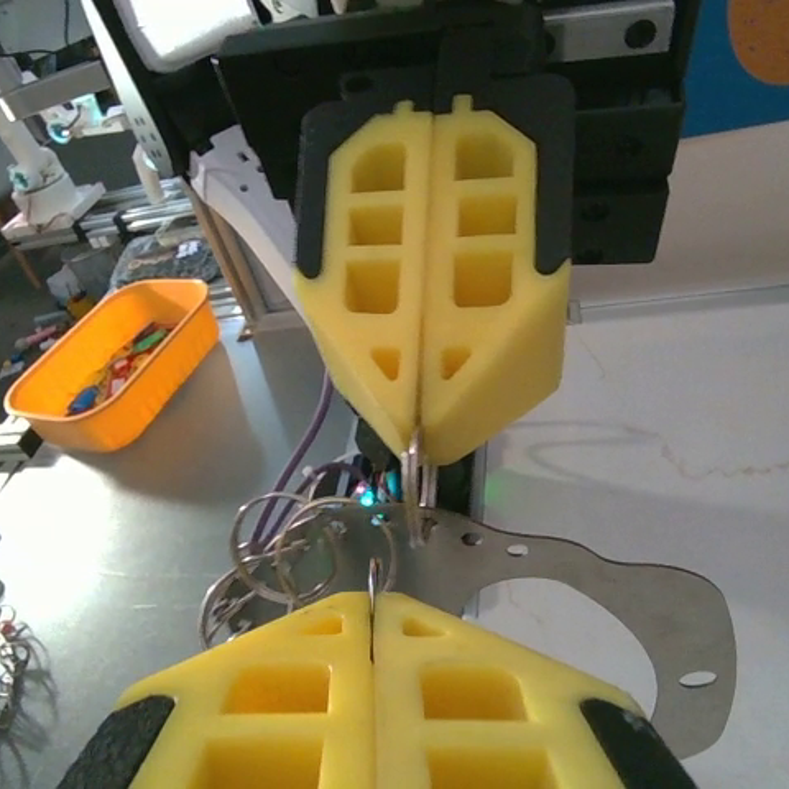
[request] If you stood in front of the camera, facing it, which way, left or right, would you turn your head to look straight at the orange bin at 38,398? Format: JSON
[reply] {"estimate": "right"}
[request] If the orange bin at 38,398 were nudged toward the picture's centre line, which way would it travel, right or left? Format: JSON
[reply] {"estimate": "right"}
